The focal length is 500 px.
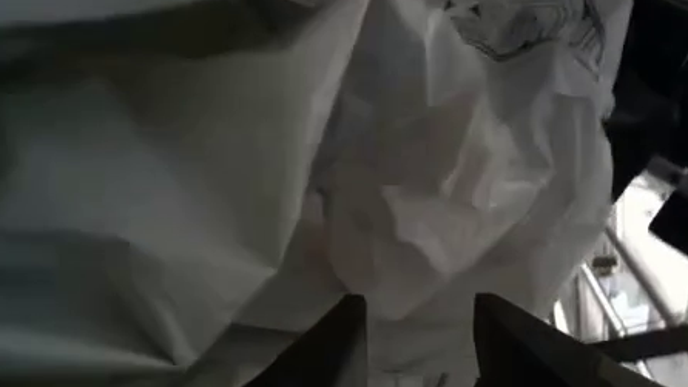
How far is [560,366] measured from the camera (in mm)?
68

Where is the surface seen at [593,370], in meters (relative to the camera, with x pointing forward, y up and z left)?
(0.066, -0.025, -0.035)

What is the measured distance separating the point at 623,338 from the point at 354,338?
696 mm

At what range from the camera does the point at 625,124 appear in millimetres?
234

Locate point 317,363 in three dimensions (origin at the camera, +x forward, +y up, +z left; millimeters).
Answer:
(71, -24, 4)

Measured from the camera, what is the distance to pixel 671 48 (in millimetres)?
255

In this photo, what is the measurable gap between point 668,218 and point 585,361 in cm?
22.5

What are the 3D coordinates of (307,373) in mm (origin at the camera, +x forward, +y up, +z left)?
(68, -25, 5)

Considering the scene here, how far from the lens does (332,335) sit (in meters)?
0.081

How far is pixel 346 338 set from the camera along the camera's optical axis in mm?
80

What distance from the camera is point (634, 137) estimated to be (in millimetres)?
241

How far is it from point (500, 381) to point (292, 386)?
0.135ft

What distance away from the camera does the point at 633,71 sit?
10.62 inches

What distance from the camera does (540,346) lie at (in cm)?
7.5

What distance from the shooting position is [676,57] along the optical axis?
254mm
